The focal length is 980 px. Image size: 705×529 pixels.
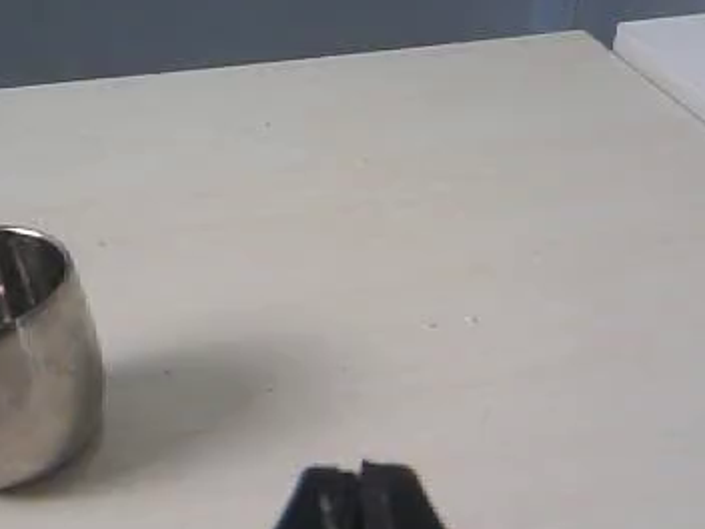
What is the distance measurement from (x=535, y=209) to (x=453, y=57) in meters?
0.207

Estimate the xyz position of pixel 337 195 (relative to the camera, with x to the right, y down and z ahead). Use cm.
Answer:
(-0.8, -3.7, 52.6)

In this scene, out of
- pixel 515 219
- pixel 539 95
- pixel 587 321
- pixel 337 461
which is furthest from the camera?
pixel 539 95

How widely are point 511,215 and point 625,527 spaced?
0.205 m

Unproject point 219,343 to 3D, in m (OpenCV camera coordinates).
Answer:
(-0.057, 0.034, 0.423)

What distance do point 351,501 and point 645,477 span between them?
0.283 m

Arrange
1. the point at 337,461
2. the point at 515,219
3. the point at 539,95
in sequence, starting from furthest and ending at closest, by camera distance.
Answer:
the point at 539,95 → the point at 515,219 → the point at 337,461

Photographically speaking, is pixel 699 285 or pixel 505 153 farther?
pixel 505 153

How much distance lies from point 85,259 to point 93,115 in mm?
162

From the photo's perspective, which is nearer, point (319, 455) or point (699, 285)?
point (319, 455)

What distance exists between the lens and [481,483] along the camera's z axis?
0.357 meters

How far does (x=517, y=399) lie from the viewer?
0.394m

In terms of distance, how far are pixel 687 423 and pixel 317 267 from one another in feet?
0.594

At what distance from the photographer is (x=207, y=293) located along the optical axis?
453 millimetres

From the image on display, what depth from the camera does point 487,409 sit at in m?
0.390

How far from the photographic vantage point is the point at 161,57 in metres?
0.908

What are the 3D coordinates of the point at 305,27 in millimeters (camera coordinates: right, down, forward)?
(-44, -220, 920)

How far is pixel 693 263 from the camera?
0.473 m

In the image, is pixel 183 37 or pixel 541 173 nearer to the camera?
pixel 541 173

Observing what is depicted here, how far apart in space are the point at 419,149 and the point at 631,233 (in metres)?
0.136

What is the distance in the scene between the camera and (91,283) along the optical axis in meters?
0.458

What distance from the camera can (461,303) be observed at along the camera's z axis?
0.446m

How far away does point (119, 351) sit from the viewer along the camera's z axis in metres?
0.418
